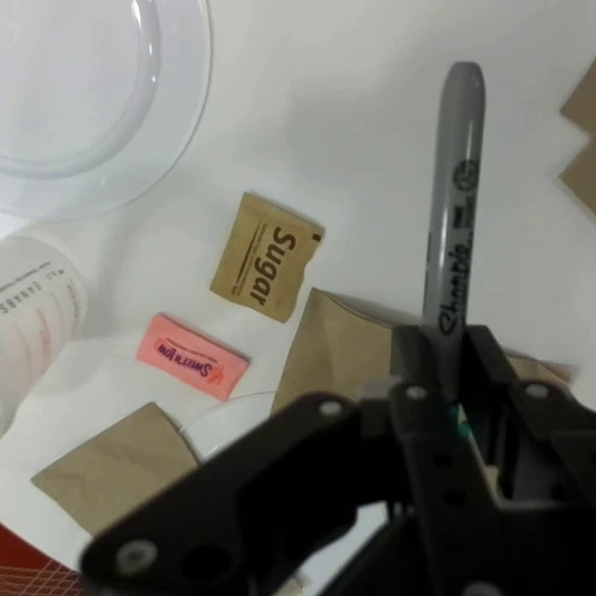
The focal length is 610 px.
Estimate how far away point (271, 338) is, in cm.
36.1
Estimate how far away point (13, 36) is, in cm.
30.3
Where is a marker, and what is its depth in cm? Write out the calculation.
Pixel: (462, 110)
Edge pixels: (430, 229), (473, 233)
Span in pixels = sqrt((473 - 430)^2 + (233 - 229)^2) = 43 px
Real span ≈ 1.1 cm
Distance = focal length * real span / span in pixels = 610 * 1.1 / 43 = 15.6 cm
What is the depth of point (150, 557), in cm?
8.4
